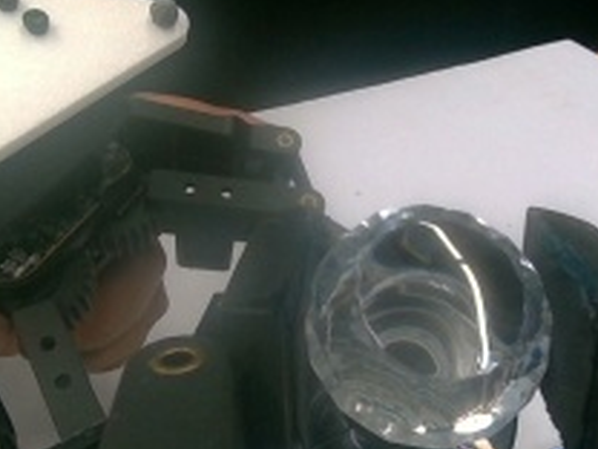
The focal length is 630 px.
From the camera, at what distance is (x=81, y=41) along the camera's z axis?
0.127 meters

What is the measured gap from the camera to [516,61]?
520 mm

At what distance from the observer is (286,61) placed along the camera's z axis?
82.2 centimetres

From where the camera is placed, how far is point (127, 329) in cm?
20.8

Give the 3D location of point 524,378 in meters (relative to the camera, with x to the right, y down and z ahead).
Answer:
(0.031, 0.021, 0.082)

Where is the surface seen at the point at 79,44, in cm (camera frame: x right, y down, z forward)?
(-4.2, -3.5, 12.7)

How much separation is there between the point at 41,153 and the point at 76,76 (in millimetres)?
39

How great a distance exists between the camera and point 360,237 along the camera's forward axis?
91mm

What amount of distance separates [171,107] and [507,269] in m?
0.124

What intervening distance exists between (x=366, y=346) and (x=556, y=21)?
1264mm

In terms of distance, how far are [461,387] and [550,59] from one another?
1.656ft

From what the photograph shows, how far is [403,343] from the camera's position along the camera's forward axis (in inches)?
3.50

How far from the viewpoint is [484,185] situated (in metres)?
0.388

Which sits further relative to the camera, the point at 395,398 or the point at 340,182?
the point at 340,182

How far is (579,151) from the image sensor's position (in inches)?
16.14

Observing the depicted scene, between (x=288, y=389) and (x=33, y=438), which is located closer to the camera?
(x=288, y=389)

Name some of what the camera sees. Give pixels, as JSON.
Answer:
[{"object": "clear faceted knob", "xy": [424, 326]}]

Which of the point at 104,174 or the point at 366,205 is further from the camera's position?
the point at 366,205
